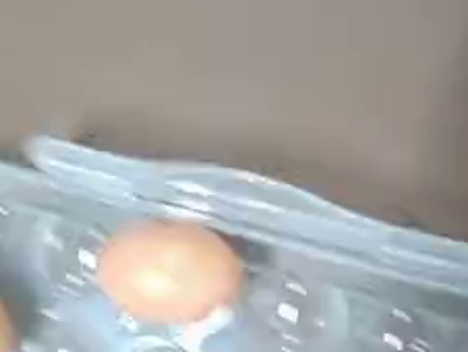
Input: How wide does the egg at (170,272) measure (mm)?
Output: Probably around 41 mm.
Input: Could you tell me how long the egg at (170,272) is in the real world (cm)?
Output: It's about 6 cm long.
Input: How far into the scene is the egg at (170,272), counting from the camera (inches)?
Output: I'd estimate 13 in.
